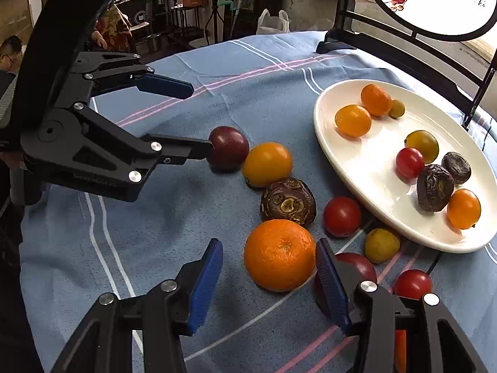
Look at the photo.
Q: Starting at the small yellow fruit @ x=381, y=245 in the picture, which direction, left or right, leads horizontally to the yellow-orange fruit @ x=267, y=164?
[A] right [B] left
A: B
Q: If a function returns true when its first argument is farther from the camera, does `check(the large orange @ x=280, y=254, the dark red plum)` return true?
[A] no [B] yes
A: A
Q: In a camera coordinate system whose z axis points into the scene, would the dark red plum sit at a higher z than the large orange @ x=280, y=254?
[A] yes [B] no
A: A
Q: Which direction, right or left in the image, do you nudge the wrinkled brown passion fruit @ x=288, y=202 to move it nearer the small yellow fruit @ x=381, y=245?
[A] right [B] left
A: A
